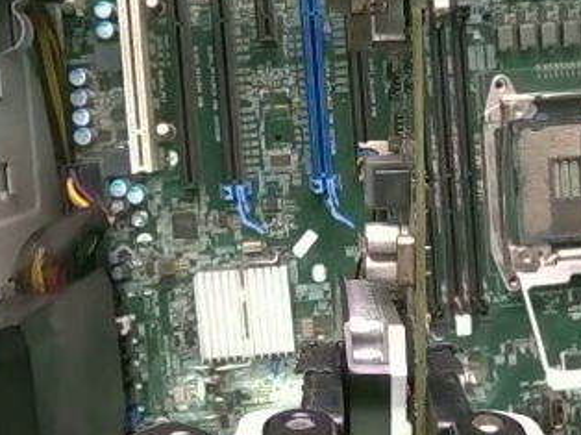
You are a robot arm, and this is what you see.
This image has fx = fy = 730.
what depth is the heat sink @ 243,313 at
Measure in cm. 34.8 centimeters
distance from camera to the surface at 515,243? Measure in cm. 34.2 centimeters
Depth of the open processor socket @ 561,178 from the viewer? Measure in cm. 33.8 centimeters
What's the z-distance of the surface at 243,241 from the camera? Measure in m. 0.347 meters
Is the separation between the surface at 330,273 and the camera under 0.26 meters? no
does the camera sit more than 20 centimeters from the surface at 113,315 yes
